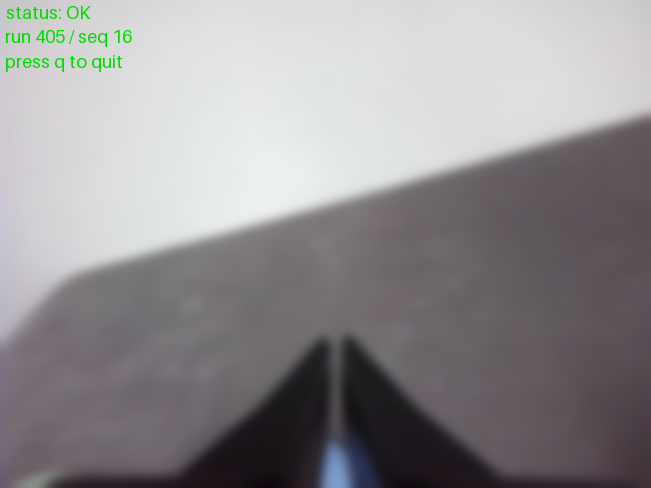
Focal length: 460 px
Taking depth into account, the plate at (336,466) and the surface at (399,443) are 347 millimetres apart.
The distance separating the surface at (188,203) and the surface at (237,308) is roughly 285 millimetres.
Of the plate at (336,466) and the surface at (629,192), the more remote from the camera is the surface at (629,192).
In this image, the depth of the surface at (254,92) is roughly 715 millimetres.
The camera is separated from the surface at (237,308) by 661 millimetres.
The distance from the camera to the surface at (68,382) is 669 millimetres.
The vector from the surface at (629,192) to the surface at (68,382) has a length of 790 millimetres.
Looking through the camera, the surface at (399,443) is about 73 millimetres away.
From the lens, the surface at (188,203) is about 851 millimetres away.
